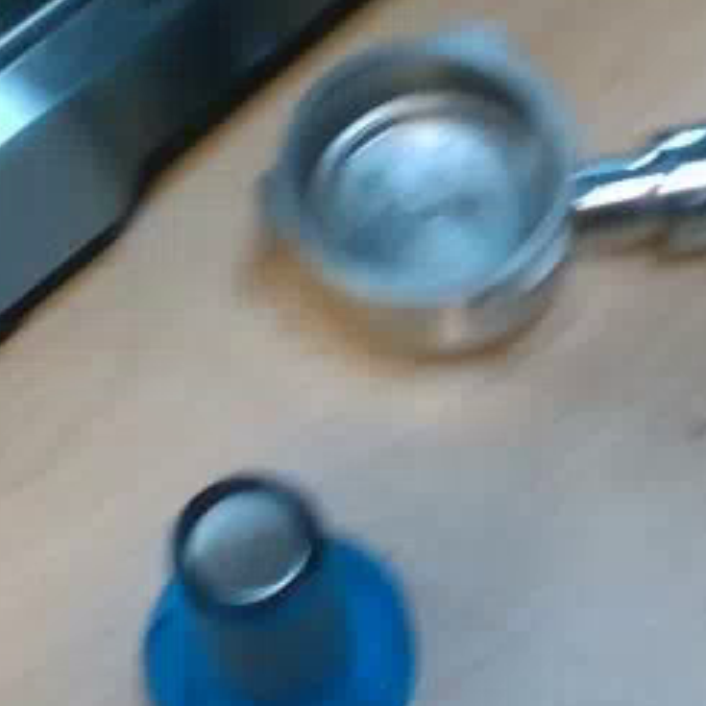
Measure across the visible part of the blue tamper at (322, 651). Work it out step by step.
Actual size ~ 5.0 cm
Opposite edges: (156, 604), (414, 677)
Size in pixels = sqrt((414 - 156)**2 + (677 - 604)**2) = 268 px
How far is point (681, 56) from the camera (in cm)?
40.7
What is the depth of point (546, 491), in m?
0.353
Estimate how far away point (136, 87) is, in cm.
35.0
